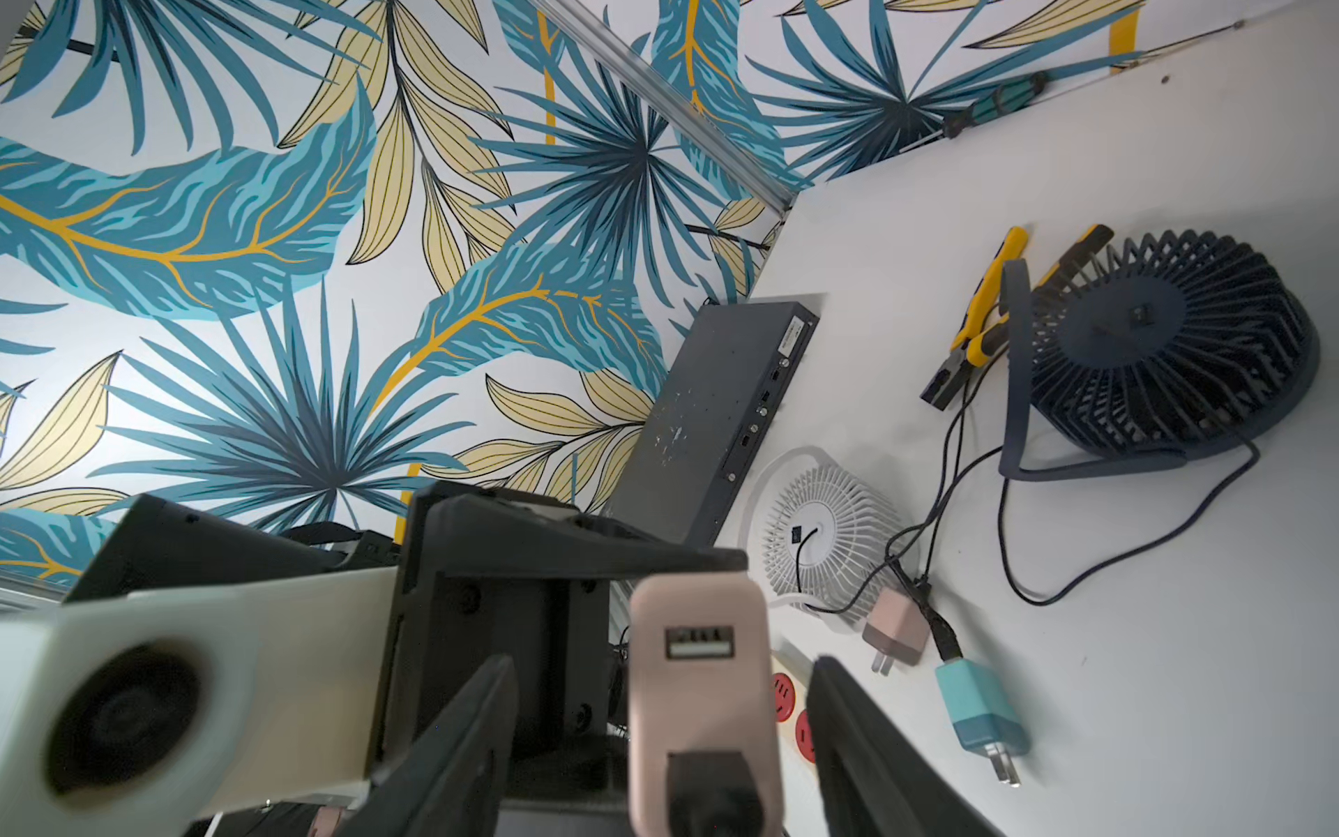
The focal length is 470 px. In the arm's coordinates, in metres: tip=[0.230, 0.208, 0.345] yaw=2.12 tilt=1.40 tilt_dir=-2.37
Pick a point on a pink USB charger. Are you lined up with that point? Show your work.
Pink USB charger: pixel (695, 689)
Where the gripper would land, going straight down: below the image
Gap right in the image ≈ 0.015 m
Gap up in the image ≈ -0.007 m (as if seen from straight overhead; perspective puts the point's pixel above the landing spot)
Image right, in the arm's axes = (cos(yaw), sin(yaw)) = (cos(2.12), sin(2.12)) = (-0.522, 0.853)
Image up, in the arm's axes = (-sin(yaw), cos(yaw)) = (-0.853, -0.522)
Move = gap right × image right + gap up × image up = 0.015 × (-0.522, 0.853) + (-0.007) × (-0.853, -0.522) = (-0.002, 0.016) m
Goal = tip + move = (0.230, 0.208) + (-0.002, 0.016) = (0.228, 0.224) m
Distance to move = √((-0.002)² + 0.016²) = 0.016 m
Lined up (within 0.02 m)? 0.016 < 0.02, so yes
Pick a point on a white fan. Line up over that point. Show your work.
White fan: pixel (823, 537)
Where the gripper would land, going straight down: below the image
Gap right in the image ≈ -0.113 m
Gap up in the image ≈ 0.204 m
Image right, in the arm's axes = (cos(yaw), sin(yaw)) = (cos(2.12), sin(2.12)) = (-0.522, 0.853)
Image up, in the arm's axes = (-sin(yaw), cos(yaw)) = (-0.853, -0.522)
Move = gap right × image right + gap up × image up = -0.113 × (-0.522, 0.853) + 0.204 × (-0.853, -0.522) = (-0.115, -0.203) m
Goal = tip + move = (0.230, 0.208) + (-0.115, -0.203) = (0.115, 0.005) m
Distance to move = √((-0.115)² + (-0.203)²) = 0.233 m
Already lined up (within 0.02 m)? 0.233 ≥ 0.02, so no
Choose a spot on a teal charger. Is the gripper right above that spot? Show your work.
Teal charger: pixel (978, 713)
Where the gripper would land, going straight down: below the image
Gap right in the image ≈ -0.056 m
Gap up in the image ≈ 0.064 m
Image right, in the arm's axes = (cos(yaw), sin(yaw)) = (cos(2.12), sin(2.12)) = (-0.522, 0.853)
Image up, in the arm's axes = (-sin(yaw), cos(yaw)) = (-0.853, -0.522)
Move = gap right × image right + gap up × image up = -0.056 × (-0.522, 0.853) + 0.064 × (-0.853, -0.522) = (-0.025, -0.081) m
Goal = tip + move = (0.230, 0.208) + (-0.025, -0.081) = (0.205, 0.127) m
Distance to move = √((-0.025)² + (-0.081)²) = 0.085 m
Lined up (within 0.02 m)? 0.085 ≥ 0.02, so no
